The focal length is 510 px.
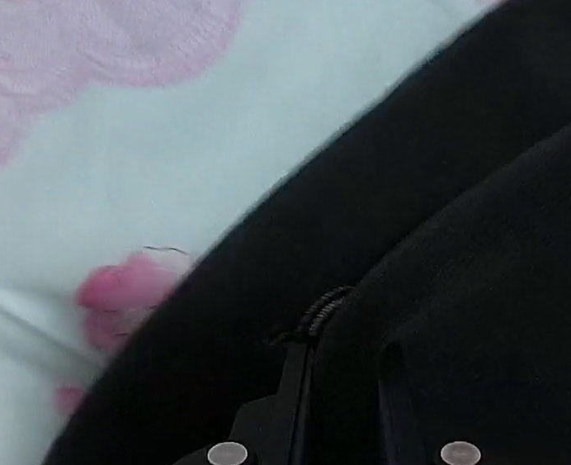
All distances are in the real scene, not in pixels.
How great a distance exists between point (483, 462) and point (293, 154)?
13.4 centimetres

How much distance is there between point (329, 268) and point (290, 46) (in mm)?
91

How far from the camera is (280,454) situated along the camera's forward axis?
3.01 inches

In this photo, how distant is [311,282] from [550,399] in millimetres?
76

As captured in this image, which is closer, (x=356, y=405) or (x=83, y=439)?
(x=356, y=405)

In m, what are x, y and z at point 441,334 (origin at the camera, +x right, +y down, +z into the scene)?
(0.036, 0.024, 0.113)

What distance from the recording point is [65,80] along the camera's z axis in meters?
0.17

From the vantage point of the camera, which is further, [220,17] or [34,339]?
[220,17]

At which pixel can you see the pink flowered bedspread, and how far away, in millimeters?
(60,42), 168 millimeters

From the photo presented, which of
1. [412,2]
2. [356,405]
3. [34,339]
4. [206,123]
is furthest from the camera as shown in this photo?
[412,2]

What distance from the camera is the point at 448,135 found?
164 mm

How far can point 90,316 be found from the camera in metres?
0.16

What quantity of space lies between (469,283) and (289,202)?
6.3 centimetres

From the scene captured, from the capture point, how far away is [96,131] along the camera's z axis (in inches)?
6.70

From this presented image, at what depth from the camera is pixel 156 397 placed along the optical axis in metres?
0.14

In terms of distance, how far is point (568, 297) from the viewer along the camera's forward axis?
11.7 cm

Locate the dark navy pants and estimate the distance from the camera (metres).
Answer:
(473,249), 0.117 metres

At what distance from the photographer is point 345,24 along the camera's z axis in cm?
19.3

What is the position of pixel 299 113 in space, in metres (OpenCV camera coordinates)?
(0.005, -0.044, 0.185)
